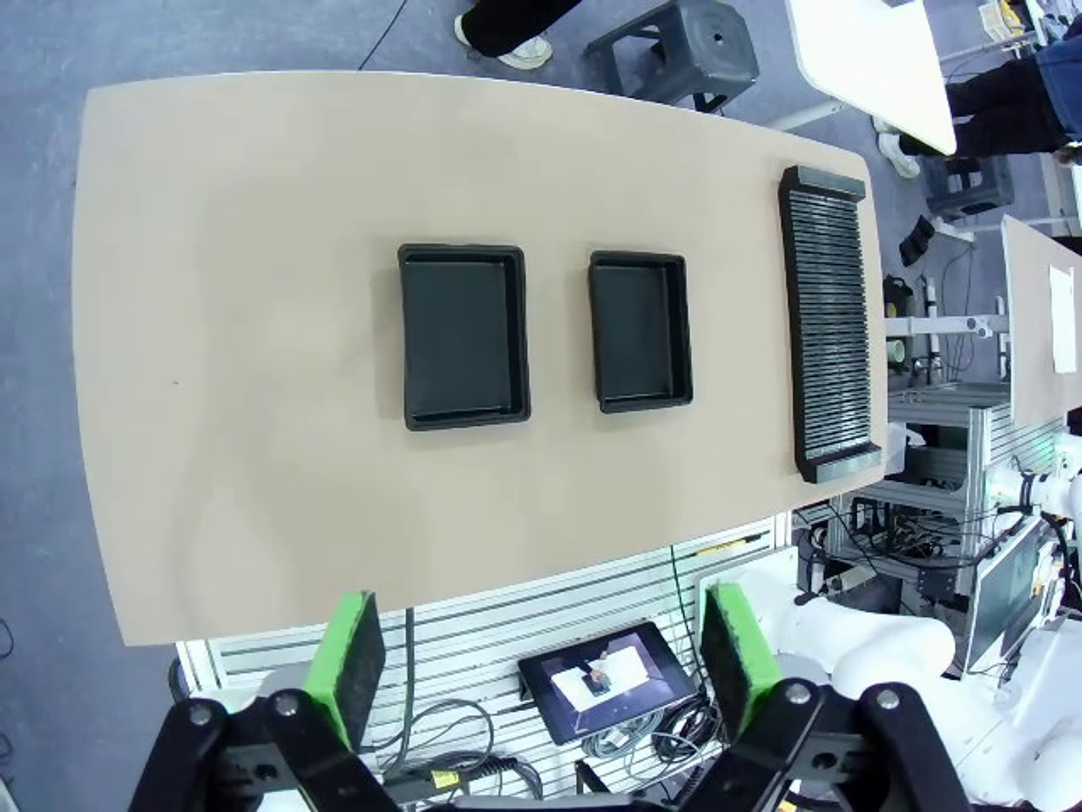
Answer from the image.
In the real world, the longest dimension of the trays is about 191 mm.
The trays has a width of 130 mm.
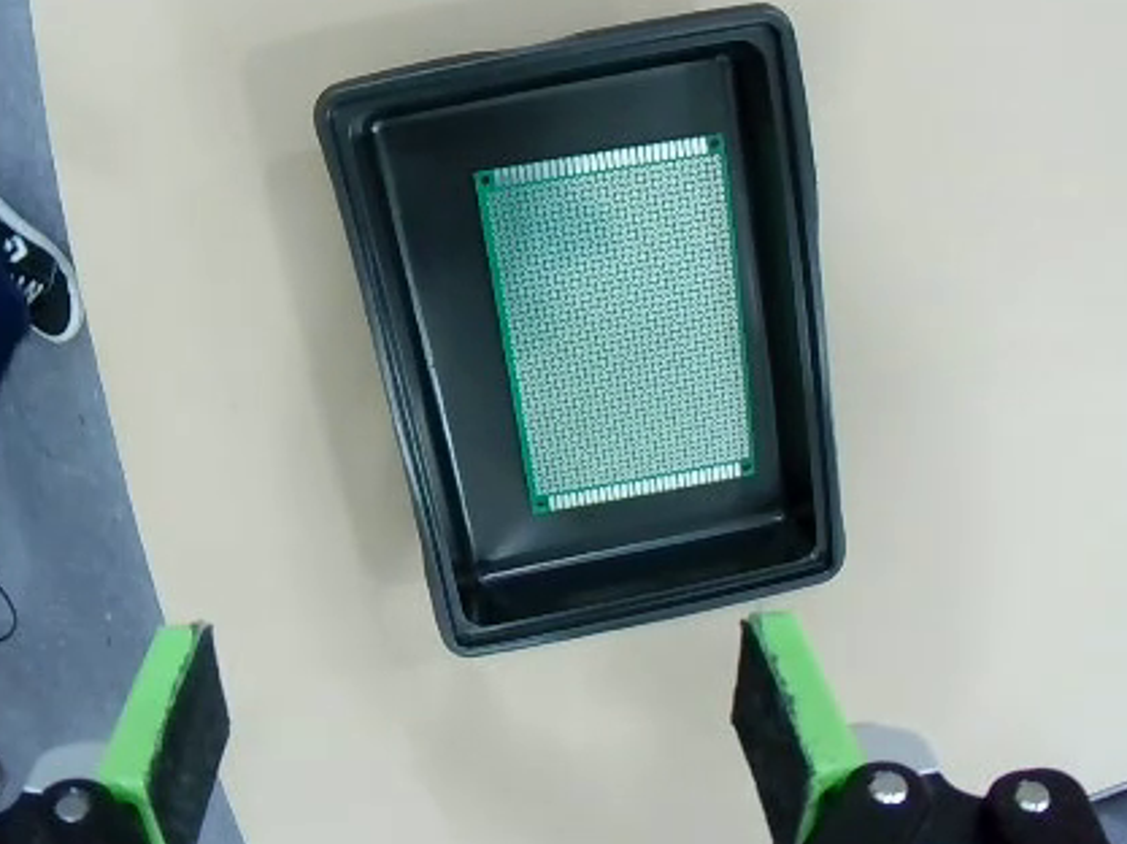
The tray has a width of 134 mm.
